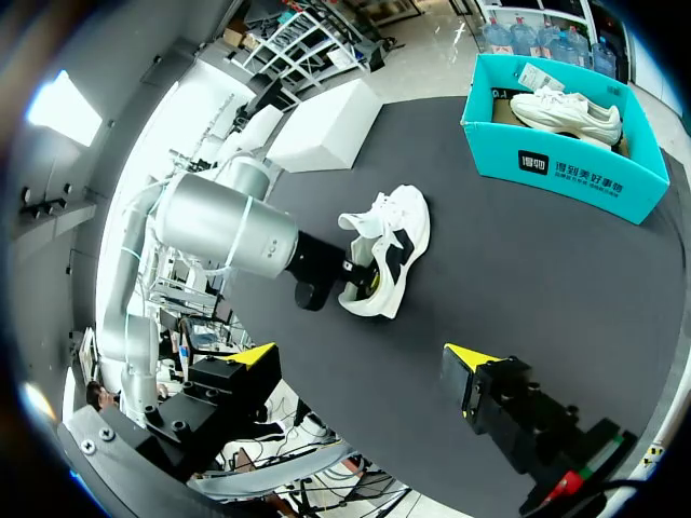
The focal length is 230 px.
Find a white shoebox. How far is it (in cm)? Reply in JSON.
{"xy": [322, 137], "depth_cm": 55.2}
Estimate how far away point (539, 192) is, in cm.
32.8
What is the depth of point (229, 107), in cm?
289.2
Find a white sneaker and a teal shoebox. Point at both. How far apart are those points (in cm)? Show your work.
White sneaker: at (394, 229), depth ≈ 42.4 cm
Teal shoebox: at (531, 159), depth ≈ 27.5 cm
Offset across the image ≈ 25.5 cm
Depth offset = 42.4 - 27.5 = 14.9 cm
Total distance = sqrt(offset across the image^2 + depth offset^2) = sqrt(25.5^2 + 14.9^2) = 29.5 cm
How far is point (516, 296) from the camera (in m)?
0.324
